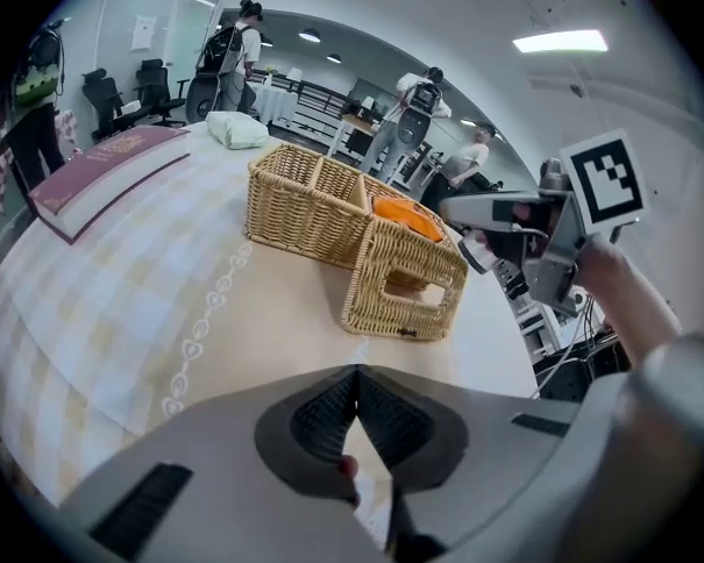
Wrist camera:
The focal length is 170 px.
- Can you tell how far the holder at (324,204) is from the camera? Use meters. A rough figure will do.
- About 0.17 m.
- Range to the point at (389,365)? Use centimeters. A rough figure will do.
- About 19 cm.
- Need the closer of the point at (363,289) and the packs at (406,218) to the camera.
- The point at (363,289).
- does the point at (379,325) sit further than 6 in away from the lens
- Yes.
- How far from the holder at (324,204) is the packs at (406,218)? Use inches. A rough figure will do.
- About 5 in.
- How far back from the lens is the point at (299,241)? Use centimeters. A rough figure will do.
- About 21 cm.
